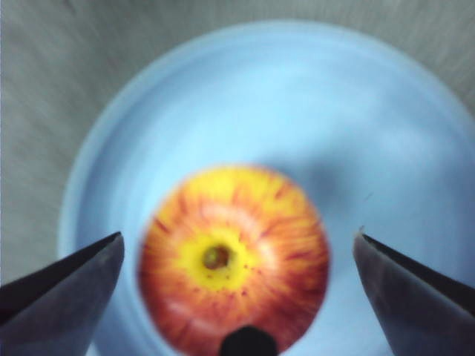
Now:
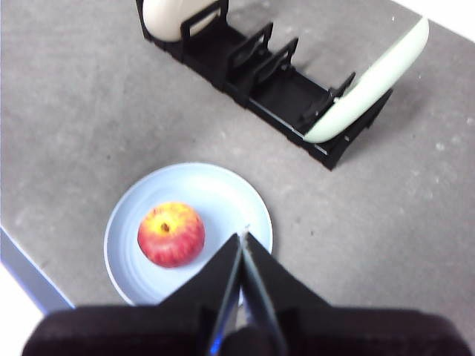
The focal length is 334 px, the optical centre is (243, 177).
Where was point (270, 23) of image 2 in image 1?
out of view
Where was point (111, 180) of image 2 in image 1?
[82, 72]
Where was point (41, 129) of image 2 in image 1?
out of view
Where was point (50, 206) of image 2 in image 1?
out of view
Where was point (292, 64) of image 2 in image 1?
out of view
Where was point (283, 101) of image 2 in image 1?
out of view
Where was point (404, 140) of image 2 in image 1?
out of view
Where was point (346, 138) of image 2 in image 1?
out of view
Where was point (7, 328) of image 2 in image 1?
out of view
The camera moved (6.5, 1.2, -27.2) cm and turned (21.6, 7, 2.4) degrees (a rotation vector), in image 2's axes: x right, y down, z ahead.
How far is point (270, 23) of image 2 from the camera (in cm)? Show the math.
Same point in image 1: out of view, so can't triangulate
Depth ≈ 54.9 cm
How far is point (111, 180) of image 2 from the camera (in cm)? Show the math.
Same point in image 1: (82, 72)
Lens distortion: small
With the camera's turn undone = (82, 72) rotated by (-21.6, -7, -2.4) degrees = (35, 207)
Parallax in x = 35 - 111 = -76 px
Pixels from centre = 35 - 243 = -208 px
Depth = (focal length * move right - pixels from centre * move ahead) / parallax = (334 * 6.5 - (-208) * (-27.2)) / (-76) = (2171 - 5657.6) / (-76) = -3486.6 / (-76) = 45.9 cm
